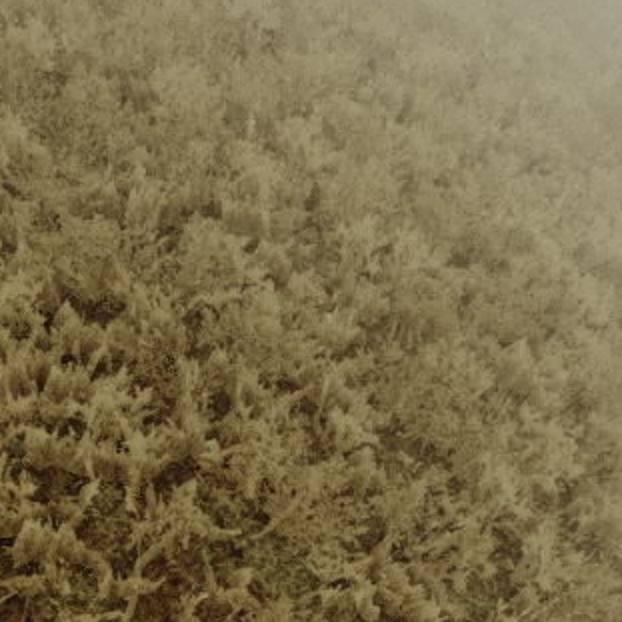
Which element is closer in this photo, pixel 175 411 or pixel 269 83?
pixel 175 411

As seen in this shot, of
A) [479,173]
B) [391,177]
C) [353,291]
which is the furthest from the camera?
[479,173]

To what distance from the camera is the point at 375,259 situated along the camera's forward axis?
16.7 ft

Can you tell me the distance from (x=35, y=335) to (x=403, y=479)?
8.06 ft

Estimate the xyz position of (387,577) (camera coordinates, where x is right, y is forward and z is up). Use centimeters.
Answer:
(46, 362, -160)

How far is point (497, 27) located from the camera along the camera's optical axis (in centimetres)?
966

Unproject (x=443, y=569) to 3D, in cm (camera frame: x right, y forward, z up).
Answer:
(81, 370, -159)

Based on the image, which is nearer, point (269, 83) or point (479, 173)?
point (269, 83)

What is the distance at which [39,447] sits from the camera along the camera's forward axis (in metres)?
3.53

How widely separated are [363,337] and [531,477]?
1.64 metres

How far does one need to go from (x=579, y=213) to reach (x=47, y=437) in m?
5.88

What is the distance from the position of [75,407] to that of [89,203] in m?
1.87

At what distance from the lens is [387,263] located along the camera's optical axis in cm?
532

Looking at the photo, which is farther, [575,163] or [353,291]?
[575,163]

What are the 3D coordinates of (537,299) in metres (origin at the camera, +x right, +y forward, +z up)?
(1.85, 5.17, 0.07)

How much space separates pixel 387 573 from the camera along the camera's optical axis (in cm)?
360

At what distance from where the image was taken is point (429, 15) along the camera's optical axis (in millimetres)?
8652

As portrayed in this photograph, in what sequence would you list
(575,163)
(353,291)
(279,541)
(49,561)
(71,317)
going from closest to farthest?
(49,561), (279,541), (71,317), (353,291), (575,163)

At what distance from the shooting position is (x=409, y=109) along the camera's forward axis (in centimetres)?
752

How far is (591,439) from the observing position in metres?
4.75

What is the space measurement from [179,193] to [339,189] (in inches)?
56.2

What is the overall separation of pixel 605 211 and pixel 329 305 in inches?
147

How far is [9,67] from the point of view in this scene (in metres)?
4.95
